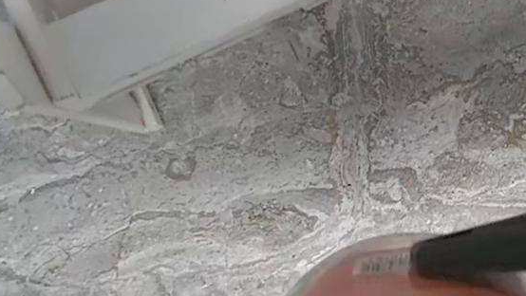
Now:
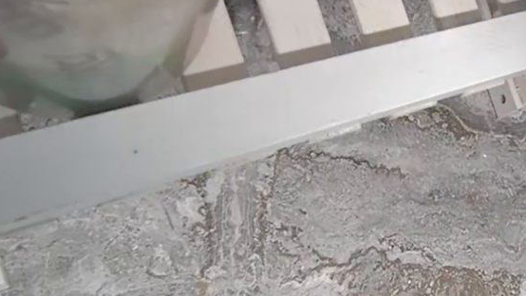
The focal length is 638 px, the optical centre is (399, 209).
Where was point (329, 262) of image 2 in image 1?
[454, 80]
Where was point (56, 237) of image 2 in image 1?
[197, 77]
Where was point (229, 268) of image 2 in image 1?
[354, 93]
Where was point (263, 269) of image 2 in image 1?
[387, 93]
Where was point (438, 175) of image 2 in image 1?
out of view
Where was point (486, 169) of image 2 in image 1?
out of view
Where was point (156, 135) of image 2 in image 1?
out of view
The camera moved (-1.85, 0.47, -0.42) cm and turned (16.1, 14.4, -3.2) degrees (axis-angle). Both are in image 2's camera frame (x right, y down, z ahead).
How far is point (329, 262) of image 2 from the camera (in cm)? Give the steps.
Match in image 1: (454, 80)
Lens distortion: small, but non-square pixels can throw off triangulation
Estimated depth: about 33.5 cm
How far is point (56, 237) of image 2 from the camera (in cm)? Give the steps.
Match in image 1: (197, 77)
Lens distortion: small, but non-square pixels can throw off triangulation
Estimated depth: about 28.3 cm
